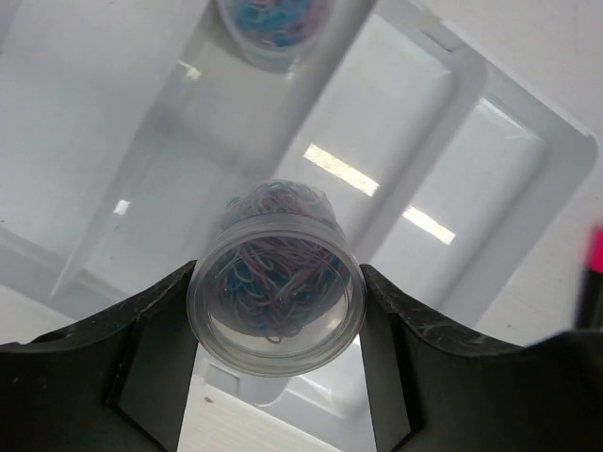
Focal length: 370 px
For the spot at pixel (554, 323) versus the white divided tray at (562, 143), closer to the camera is the white divided tray at (562, 143).
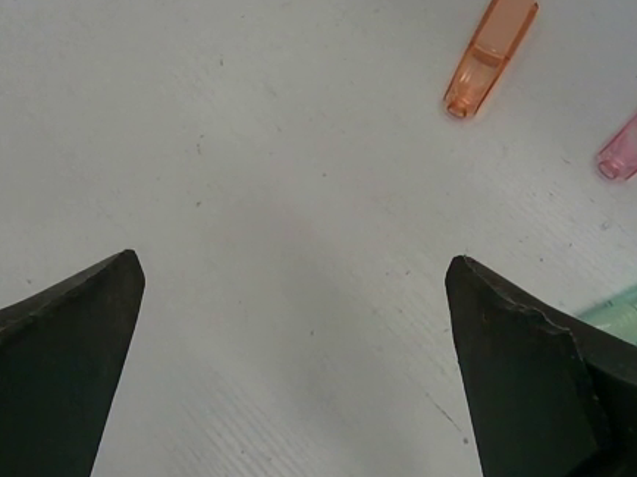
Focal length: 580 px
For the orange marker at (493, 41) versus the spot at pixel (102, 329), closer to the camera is the spot at pixel (102, 329).
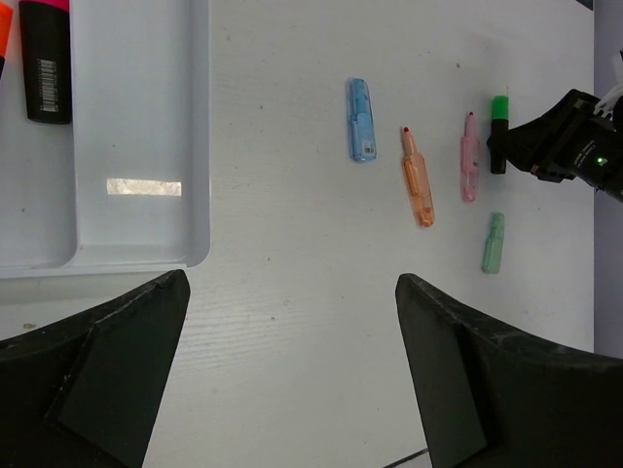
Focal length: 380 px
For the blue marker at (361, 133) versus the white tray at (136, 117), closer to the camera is the white tray.
